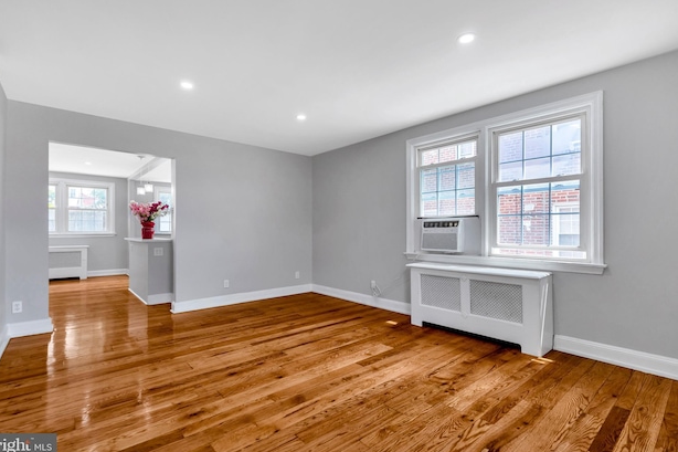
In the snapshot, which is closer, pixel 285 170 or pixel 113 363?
pixel 113 363

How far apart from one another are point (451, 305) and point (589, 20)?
2.61 m

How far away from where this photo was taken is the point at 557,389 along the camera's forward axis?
90.4 inches

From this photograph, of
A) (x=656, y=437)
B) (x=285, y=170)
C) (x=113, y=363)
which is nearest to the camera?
(x=656, y=437)

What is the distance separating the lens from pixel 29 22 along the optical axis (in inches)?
79.6

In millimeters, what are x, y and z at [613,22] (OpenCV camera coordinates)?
(1758, -1304, 2111)

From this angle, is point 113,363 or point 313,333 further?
point 313,333

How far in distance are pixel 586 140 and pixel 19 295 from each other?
5694 millimetres

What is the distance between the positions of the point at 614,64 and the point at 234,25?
2.97 meters

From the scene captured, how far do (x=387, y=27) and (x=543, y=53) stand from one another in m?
1.28

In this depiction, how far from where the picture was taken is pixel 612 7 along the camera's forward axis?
1.96 m

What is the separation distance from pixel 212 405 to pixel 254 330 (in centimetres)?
153

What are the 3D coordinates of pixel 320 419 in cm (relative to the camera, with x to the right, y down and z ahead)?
(-11, 113, 192)

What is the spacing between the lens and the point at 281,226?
17.9ft

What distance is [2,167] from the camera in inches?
121

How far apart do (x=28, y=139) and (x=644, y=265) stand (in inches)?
231

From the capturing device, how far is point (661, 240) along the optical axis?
2539mm

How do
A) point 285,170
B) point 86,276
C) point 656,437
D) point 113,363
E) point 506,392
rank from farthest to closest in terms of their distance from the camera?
1. point 86,276
2. point 285,170
3. point 113,363
4. point 506,392
5. point 656,437

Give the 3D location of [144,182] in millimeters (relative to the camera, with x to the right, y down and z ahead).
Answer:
(-4930, -1088, 8136)

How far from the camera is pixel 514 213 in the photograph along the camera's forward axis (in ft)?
11.1

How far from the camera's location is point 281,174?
5447 millimetres

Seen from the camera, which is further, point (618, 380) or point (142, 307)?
point (142, 307)

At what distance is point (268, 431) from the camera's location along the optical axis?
1.80 metres
